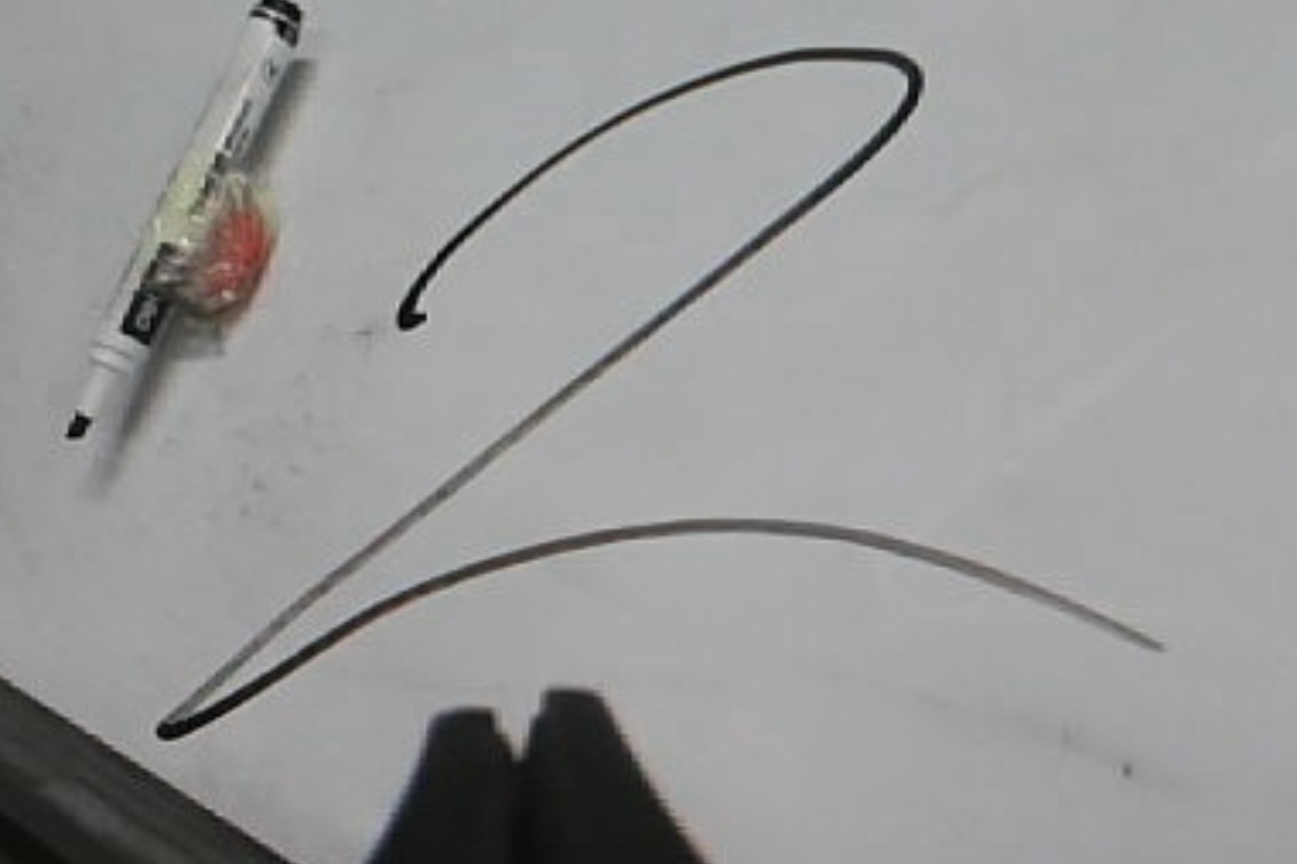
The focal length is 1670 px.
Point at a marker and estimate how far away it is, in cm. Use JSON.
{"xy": [233, 114], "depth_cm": 47.0}
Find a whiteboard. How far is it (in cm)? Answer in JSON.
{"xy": [1199, 322], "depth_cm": 31.3}
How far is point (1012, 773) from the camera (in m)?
0.30
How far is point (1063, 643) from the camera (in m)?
0.30
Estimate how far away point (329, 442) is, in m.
0.42
